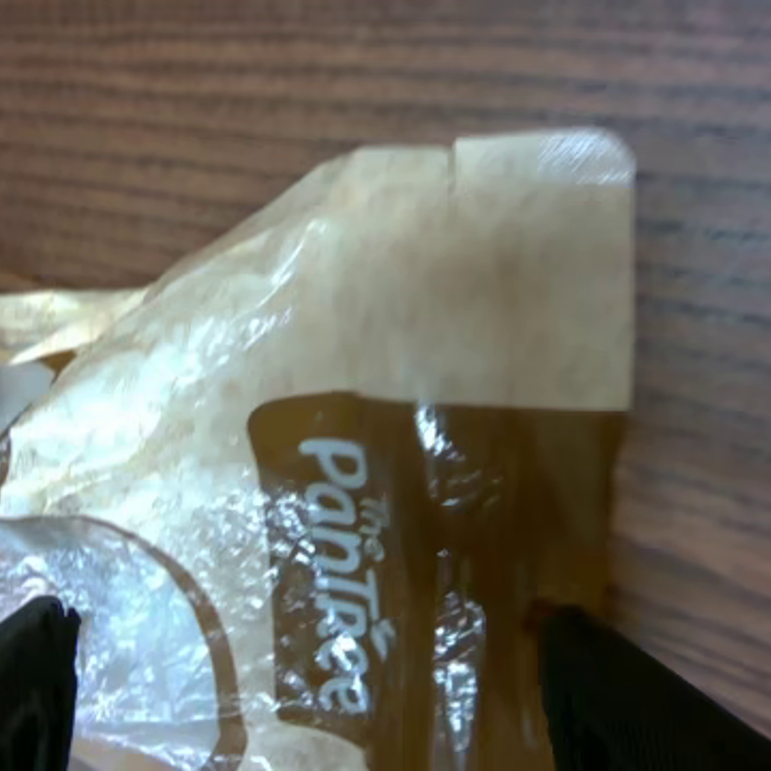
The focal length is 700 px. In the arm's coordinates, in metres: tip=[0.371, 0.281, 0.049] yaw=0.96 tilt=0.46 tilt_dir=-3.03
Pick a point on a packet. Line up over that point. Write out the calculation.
Packet: pixel (296, 474)
Spot straight below the gripper: (390, 547)
Offset right in the image ~ -0.018 m
Offset up in the image ~ 0.013 m
Image right, in the arm's axes = (cos(yaw), sin(yaw)) = (cos(0.96), sin(0.96)) = (0.574, 0.819)
Image up, in the arm's axes = (-sin(yaw), cos(yaw)) = (-0.819, 0.574)
Move = offset right * image right + offset up * image up = -0.018 * (0.574, 0.819) + 0.013 * (-0.819, 0.574) = (-0.021, -0.007) m
Target = tip + move = (0.371, 0.281) + (-0.021, -0.007) = (0.350, 0.274) m
Length of the move = sqrt((-0.021)**2 + (-0.007)**2) = 0.022 m
Lined up already (within 0.02 m)? 0.022 >= 0.02, so no
